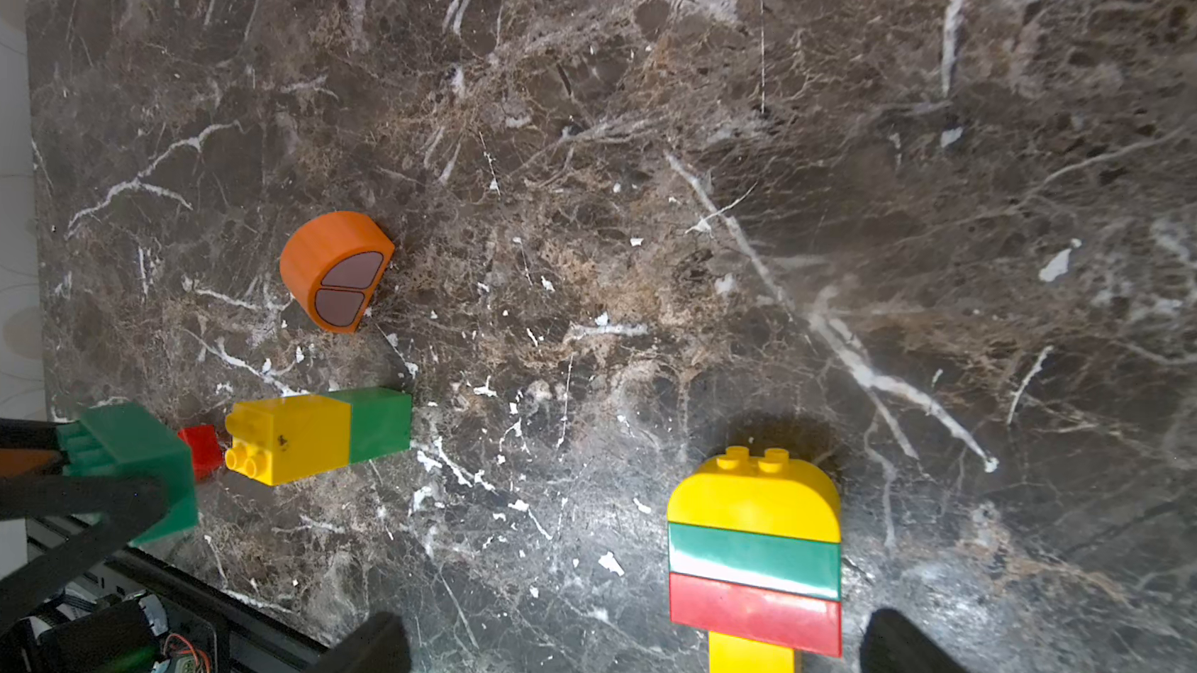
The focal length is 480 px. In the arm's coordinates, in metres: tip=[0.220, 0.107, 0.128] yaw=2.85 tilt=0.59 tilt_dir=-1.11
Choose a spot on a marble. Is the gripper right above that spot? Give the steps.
Marble: pixel (591, 458)
Where the gripper would land: (738, 500)
Offset right in the picture: about -0.080 m
Offset up in the picture: about 0.000 m
Picture right, in the arm's axes = (cos(yaw), sin(yaw)) = (cos(2.85), sin(2.85)) = (-0.958, 0.287)
Picture up, in the arm's axes = (-sin(yaw), cos(yaw)) = (-0.287, -0.958)
Move = offset right * picture right + offset up * picture up = -0.080 * (-0.958, 0.287) + 0.000 * (-0.287, -0.958) = (0.077, -0.023) m
Target = tip + move = (0.220, 0.107) + (0.077, -0.023) = (0.297, 0.084) m
Distance to move = sqrt(0.077^2 + (-0.023)^2) = 0.080 m
Lined up (within 0.02 m)? 0.080 >= 0.02, so no
